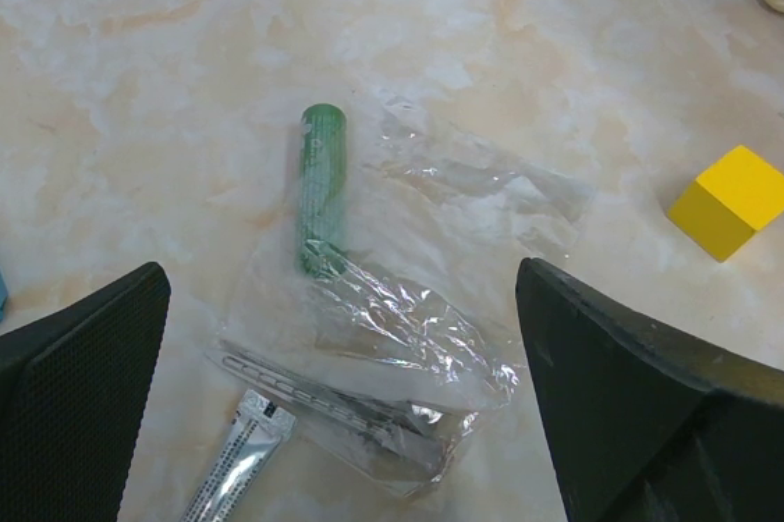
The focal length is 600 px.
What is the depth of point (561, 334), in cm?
11.8
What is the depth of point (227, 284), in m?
0.220
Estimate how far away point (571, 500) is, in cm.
11.4
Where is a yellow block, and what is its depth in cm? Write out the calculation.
Pixel: (738, 195)
Edge pixels: (695, 240), (770, 166)
Size in the image = √((770 - 695)² + (240 - 166)²) = 105 px
Physical size ≈ 3.4 cm
Depth = focal length × physical size / size in the image = 600 × 3.4 / 105 = 19.4 cm
